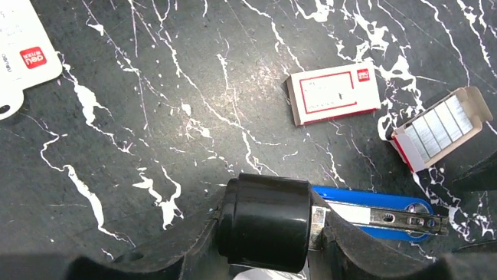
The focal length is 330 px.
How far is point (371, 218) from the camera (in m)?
0.22
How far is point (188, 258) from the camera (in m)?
0.07
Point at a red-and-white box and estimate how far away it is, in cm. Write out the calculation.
Pixel: (333, 92)
Edge pixels: (290, 100), (376, 84)
Span in pixels = √((376 - 290)² + (100 - 84)²) = 87 px
Physical span ≈ 7.0 cm
Distance = focal length · physical span / span in pixels = 330 · 7.0 / 87 = 26.6 cm
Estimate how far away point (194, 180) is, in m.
0.25
